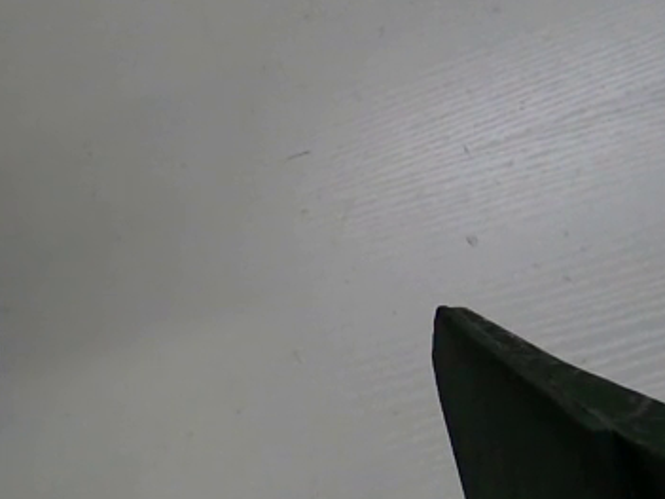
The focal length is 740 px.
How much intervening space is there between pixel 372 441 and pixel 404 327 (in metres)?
0.05

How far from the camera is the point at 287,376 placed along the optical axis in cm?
31.6

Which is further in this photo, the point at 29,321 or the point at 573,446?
the point at 29,321

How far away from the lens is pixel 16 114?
334 mm

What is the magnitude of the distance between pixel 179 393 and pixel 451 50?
7.56 inches

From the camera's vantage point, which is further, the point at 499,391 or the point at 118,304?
the point at 118,304

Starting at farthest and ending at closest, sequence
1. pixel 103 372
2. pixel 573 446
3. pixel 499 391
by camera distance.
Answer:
1. pixel 103 372
2. pixel 499 391
3. pixel 573 446

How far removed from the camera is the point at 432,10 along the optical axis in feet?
1.11

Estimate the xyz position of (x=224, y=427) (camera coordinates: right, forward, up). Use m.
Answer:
(-0.046, 0.313, -0.076)

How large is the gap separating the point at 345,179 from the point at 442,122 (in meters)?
0.05

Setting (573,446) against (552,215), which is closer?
(573,446)

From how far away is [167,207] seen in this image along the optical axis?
32.7 centimetres

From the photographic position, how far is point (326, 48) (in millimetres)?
336

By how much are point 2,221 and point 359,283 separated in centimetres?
16.5

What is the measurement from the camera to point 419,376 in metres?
0.32

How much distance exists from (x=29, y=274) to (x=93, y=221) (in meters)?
0.04

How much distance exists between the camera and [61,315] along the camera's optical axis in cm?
32.0

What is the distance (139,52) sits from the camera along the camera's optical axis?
0.34m

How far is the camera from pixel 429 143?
12.95 inches

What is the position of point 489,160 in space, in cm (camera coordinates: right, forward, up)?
(6.6, 32.8, 3.8)

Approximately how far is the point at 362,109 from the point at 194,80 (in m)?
0.08

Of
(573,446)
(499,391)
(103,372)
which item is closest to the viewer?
(573,446)

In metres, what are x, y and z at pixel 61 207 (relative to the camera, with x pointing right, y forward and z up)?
(-0.124, 0.327, 0.019)
